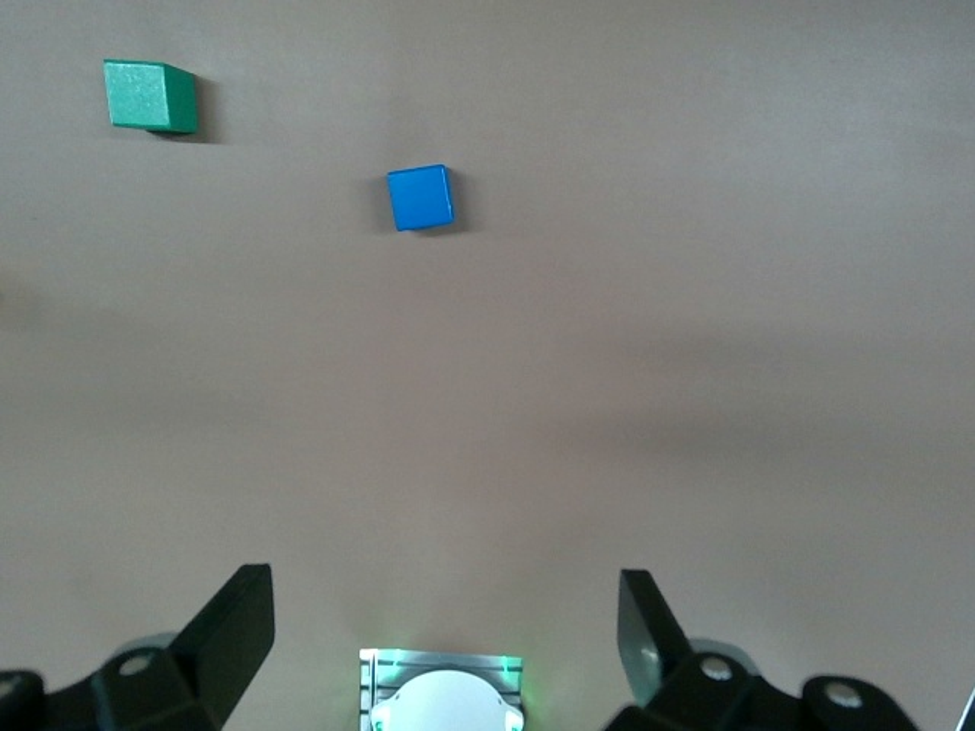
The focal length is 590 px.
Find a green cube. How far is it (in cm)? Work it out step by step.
Location: (150, 95)
Edge pixels: (148, 129), (152, 62)
Size in the image = √((152 − 148)² + (129 − 62)²) = 67 px
Real size ≈ 5.1 cm
Depth = focal length × real size / size in the image = 590 × 5.1 / 67 = 44.9 cm
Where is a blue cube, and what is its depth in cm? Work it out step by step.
Location: (421, 198)
Edge pixels: (416, 167), (425, 228)
Size in the image = √((425 − 416)² + (228 − 167)²) = 62 px
Real size ≈ 5.0 cm
Depth = focal length × real size / size in the image = 590 × 5.0 / 62 = 47.6 cm
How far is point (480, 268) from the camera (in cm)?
56.5
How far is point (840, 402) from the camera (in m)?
0.61
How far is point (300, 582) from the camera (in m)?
0.67
